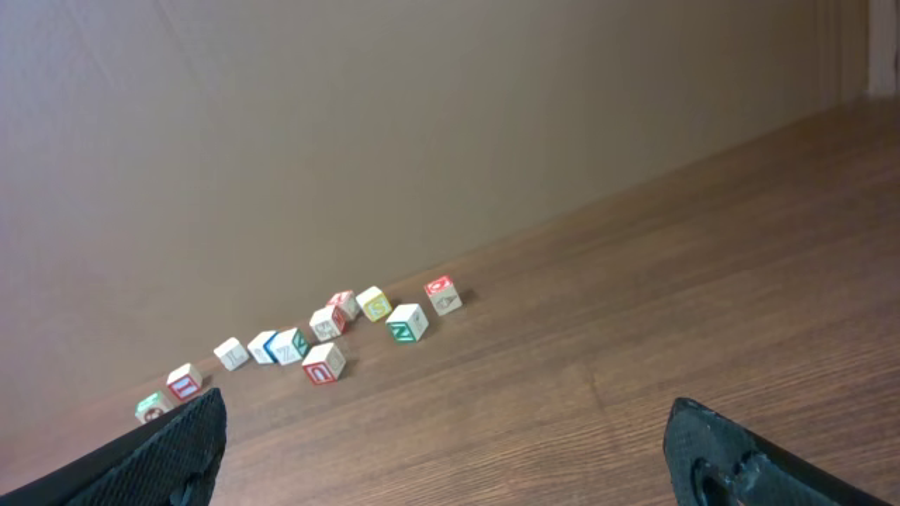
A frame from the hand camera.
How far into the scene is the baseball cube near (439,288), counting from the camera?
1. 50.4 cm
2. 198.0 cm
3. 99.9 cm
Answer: 1. 50.4 cm
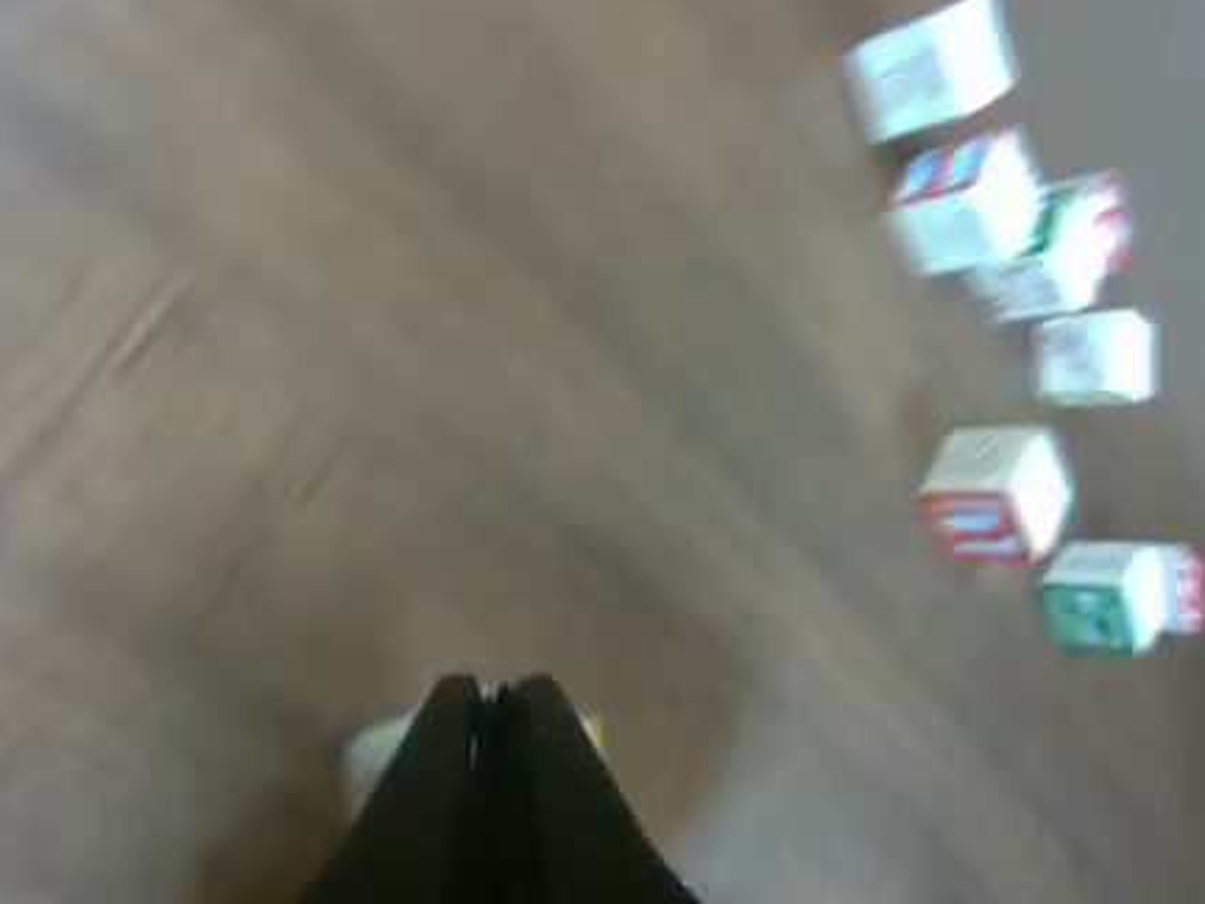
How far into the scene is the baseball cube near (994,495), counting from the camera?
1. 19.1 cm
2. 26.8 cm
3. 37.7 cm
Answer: 2. 26.8 cm
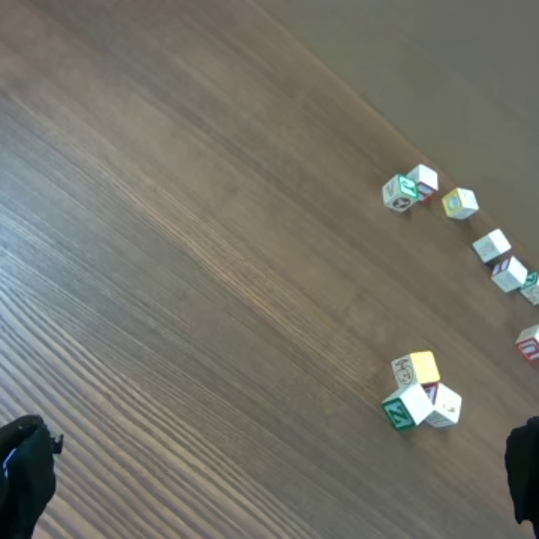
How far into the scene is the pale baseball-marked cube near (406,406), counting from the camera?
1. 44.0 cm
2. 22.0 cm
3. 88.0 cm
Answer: 1. 44.0 cm
